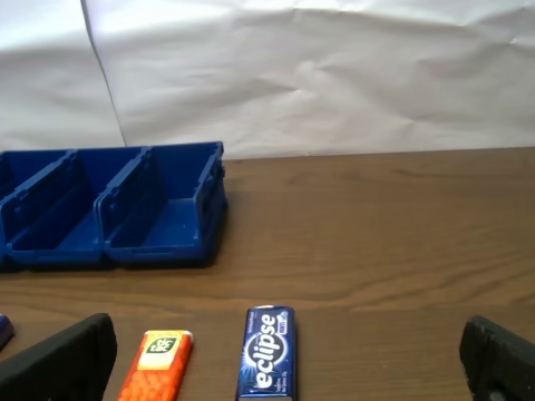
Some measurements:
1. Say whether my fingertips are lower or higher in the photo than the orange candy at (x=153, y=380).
Higher.
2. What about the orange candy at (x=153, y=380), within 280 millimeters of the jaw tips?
Yes.
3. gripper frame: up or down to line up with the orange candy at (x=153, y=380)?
down
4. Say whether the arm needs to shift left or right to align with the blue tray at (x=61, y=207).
left
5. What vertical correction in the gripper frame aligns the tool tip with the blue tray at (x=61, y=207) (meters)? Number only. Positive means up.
-0.135
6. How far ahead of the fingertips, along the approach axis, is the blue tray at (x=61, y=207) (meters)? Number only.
0.300
